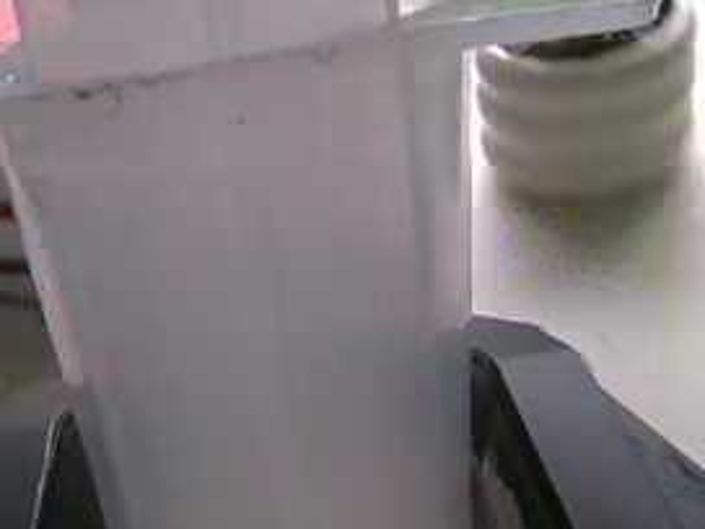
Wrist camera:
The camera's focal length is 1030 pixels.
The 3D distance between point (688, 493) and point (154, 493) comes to 4 cm.
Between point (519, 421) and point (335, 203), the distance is 2 cm.
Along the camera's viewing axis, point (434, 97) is 8 cm out.
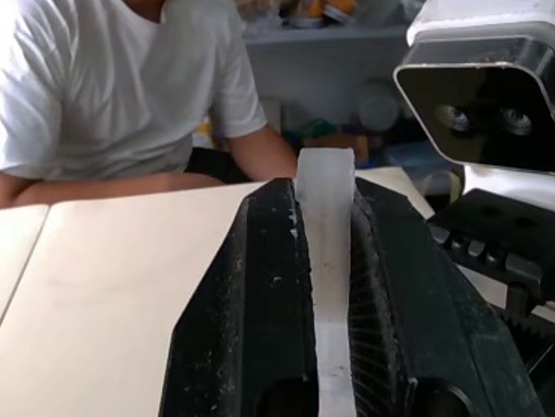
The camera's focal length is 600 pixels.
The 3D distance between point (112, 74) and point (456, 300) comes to 87 cm.
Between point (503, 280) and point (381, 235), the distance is 8 cm.
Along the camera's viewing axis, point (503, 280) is 15 cm out.
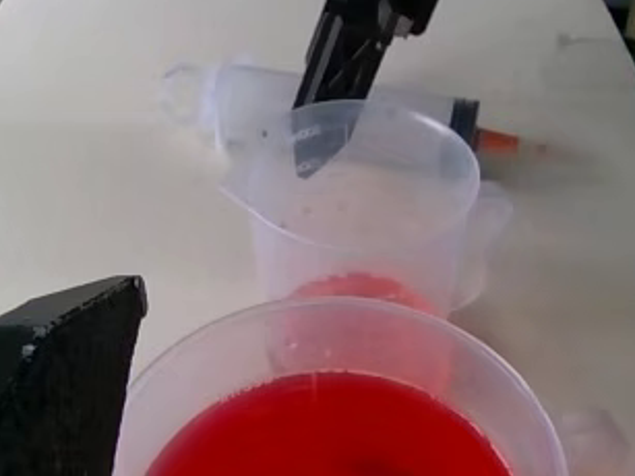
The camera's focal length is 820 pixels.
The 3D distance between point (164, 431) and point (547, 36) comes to 39 cm.
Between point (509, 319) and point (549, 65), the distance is 20 cm.
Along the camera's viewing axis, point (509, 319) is 32 cm out.
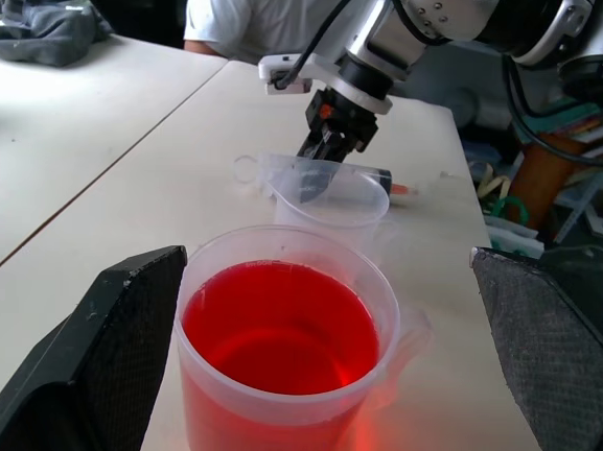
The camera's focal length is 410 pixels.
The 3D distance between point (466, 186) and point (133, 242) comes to 38 cm.
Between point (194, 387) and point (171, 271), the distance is 8 cm.
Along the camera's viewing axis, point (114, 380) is 6 cm out.
